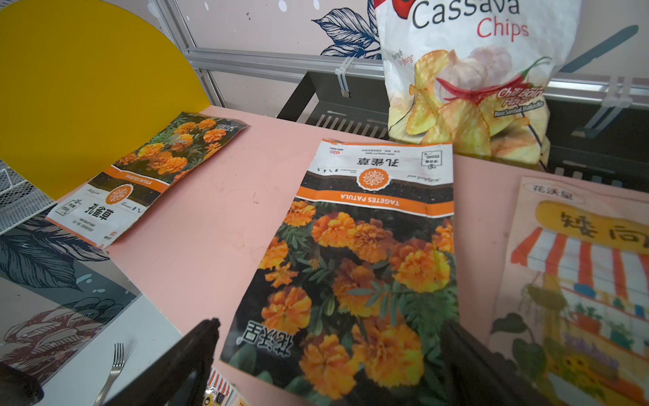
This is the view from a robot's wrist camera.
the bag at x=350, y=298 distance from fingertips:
2.9 cm.
